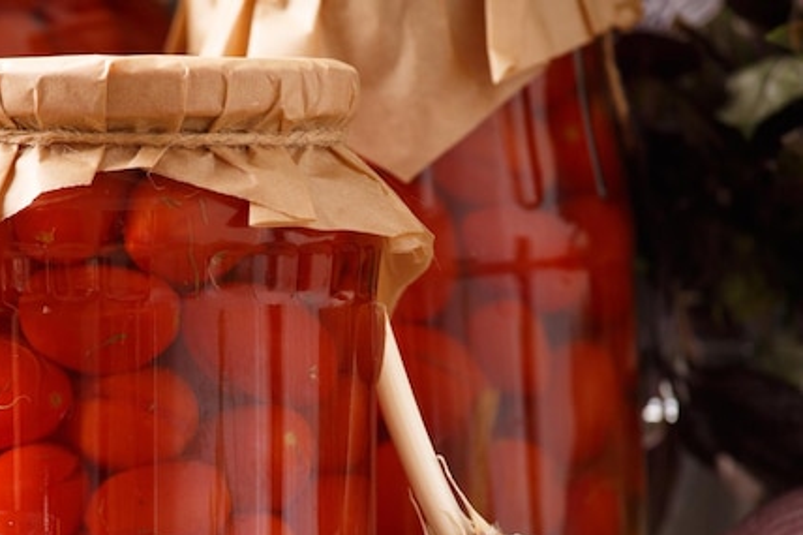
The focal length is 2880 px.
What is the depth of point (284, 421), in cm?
59.5
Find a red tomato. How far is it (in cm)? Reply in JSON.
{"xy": [98, 316], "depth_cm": 58.3}
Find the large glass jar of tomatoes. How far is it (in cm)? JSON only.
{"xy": [132, 412], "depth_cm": 58.2}
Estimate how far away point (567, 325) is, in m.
0.682
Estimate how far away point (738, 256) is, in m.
0.767
